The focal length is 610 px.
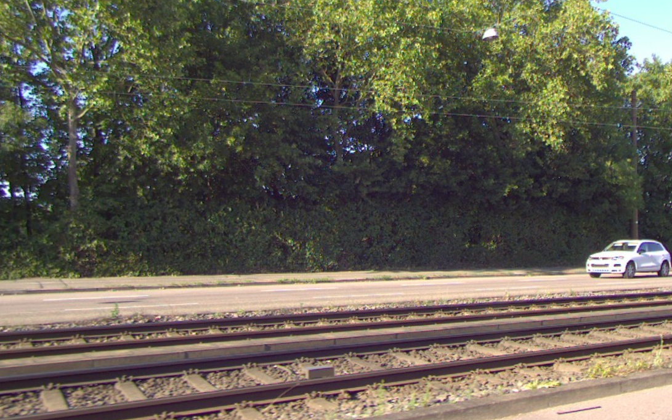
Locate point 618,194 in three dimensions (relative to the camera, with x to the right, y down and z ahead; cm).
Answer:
(1793, -92, 3807)

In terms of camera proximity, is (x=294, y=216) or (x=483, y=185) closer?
(x=294, y=216)

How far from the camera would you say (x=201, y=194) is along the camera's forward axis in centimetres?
2961

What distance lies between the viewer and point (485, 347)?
8.03 m

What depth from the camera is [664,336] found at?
841cm

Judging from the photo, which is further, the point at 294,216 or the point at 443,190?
the point at 443,190

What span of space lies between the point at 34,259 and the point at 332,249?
12.6m

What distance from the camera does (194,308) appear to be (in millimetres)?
12261

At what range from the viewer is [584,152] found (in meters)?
38.2

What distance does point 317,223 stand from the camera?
2853 cm

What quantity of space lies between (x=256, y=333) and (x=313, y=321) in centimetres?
201

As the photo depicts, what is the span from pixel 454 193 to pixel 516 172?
4.92 m

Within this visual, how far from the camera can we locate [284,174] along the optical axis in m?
28.5

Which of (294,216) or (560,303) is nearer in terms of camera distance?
(560,303)

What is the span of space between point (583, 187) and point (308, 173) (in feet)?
59.6

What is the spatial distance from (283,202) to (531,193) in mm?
16331

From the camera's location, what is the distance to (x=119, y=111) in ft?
86.1

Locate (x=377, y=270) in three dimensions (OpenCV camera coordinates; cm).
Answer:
(188, 263, 2739)

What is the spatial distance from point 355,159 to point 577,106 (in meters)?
15.5

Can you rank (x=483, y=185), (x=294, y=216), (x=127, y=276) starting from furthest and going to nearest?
(x=483, y=185) → (x=294, y=216) → (x=127, y=276)

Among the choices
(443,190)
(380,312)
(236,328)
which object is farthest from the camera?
(443,190)

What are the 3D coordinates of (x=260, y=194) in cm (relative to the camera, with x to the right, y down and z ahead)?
(-340, -63, 2750)

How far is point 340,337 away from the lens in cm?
817
